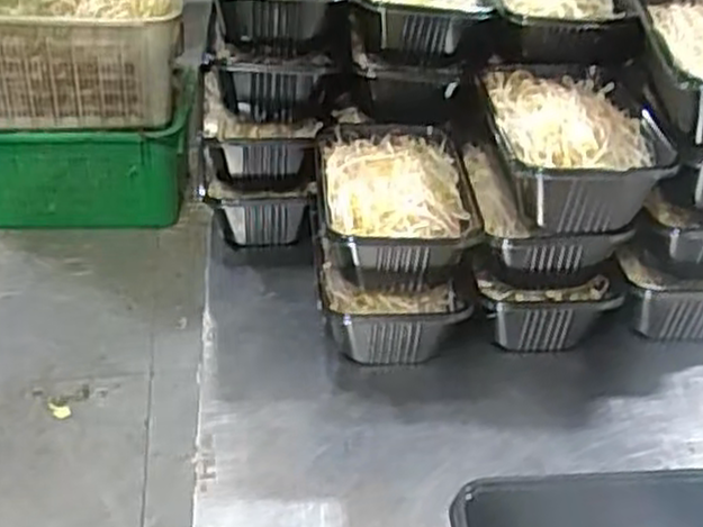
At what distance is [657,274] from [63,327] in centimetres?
162.7

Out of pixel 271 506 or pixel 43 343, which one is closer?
pixel 271 506

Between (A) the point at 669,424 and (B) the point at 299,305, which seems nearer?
(A) the point at 669,424

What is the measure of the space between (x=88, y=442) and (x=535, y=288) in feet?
4.304

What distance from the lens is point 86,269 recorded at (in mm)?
2247

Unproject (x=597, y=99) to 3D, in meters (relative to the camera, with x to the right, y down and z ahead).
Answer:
(0.196, -0.131, 0.693)

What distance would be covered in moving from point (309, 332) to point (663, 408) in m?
0.291

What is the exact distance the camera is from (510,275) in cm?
71.0

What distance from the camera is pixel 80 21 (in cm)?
202.6

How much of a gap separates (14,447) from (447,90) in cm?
135.5

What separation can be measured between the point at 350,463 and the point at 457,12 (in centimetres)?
36.9

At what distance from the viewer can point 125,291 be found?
218.6 centimetres

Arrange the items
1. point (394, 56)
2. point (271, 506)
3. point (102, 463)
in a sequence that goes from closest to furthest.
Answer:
point (271, 506) < point (394, 56) < point (102, 463)

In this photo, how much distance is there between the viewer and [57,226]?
234.9 centimetres

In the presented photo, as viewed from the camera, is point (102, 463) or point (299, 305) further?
point (102, 463)

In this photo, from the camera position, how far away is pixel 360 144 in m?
0.742

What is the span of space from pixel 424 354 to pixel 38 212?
184.6cm

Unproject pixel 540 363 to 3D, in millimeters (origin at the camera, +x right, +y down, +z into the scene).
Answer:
(157, 83, 731)

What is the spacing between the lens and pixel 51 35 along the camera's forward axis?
1998 mm

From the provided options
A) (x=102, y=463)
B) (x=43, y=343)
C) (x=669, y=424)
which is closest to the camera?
(x=669, y=424)

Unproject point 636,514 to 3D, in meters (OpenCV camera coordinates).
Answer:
(0.177, 0.155, 0.549)

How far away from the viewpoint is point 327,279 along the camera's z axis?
69.7 cm

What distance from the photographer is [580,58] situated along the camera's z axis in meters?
0.729
